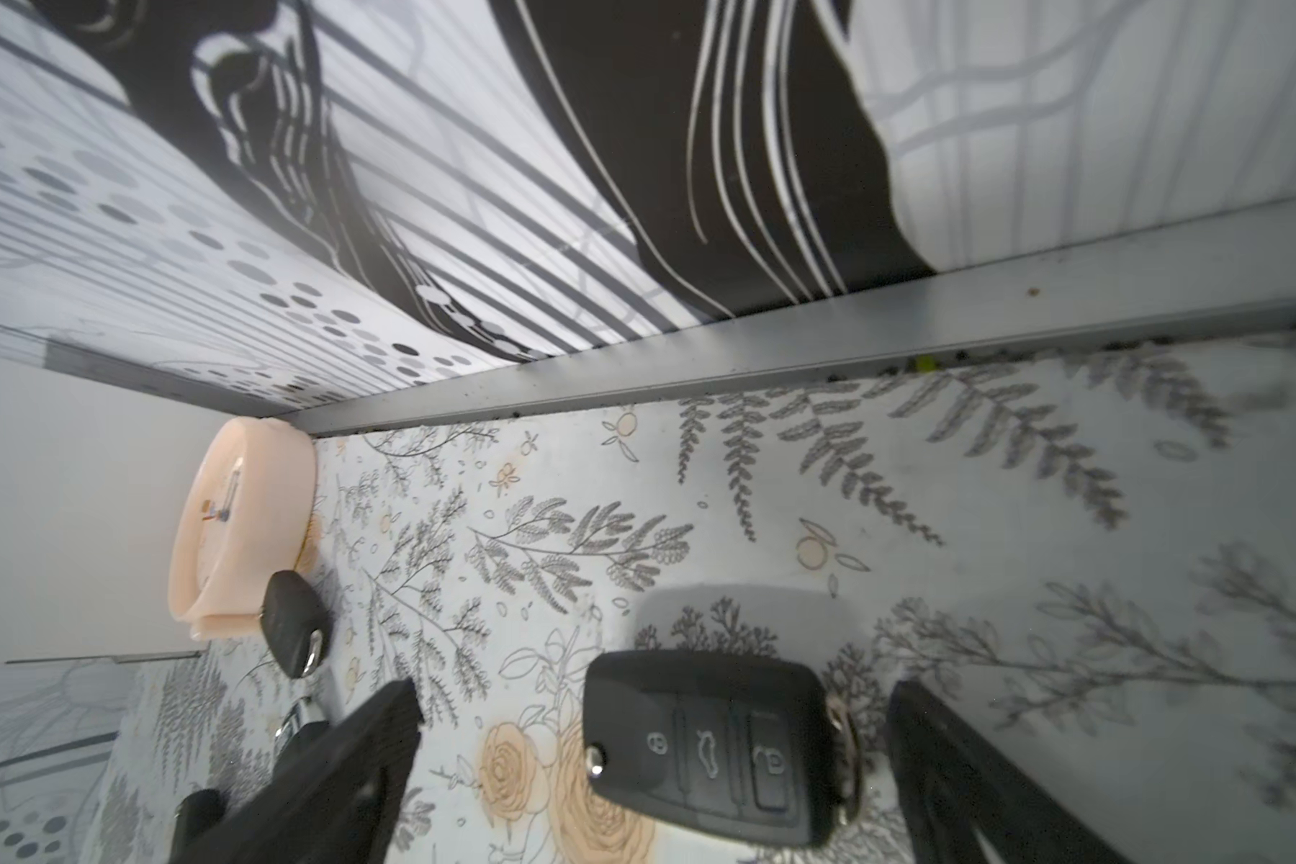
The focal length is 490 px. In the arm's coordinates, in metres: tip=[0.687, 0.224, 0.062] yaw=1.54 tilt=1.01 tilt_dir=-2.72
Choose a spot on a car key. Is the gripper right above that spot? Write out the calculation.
Car key: at (713, 754)
Going straight down, the gripper lands at: (707, 700)
Gap right in the image ≈ 0.000 m
Gap up in the image ≈ -0.010 m
Image right, in the arm's axes = (cos(yaw), sin(yaw)) = (cos(1.54), sin(1.54)) = (0.031, 1.000)
Image up, in the arm's axes = (-sin(yaw), cos(yaw)) = (-1.000, 0.031)
Move = gap right × image right + gap up × image up = 0.000 × (0.031, 1.000) + (-0.010) × (-1.000, 0.031) = (0.010, 0.000) m
New position = tip + move = (0.687, 0.224) + (0.010, 0.000) = (0.697, 0.224) m
Distance to move = √(0.010² + 0.000²) = 0.010 m
Lined up (within 0.02 m)? 0.010 < 0.02, so yes
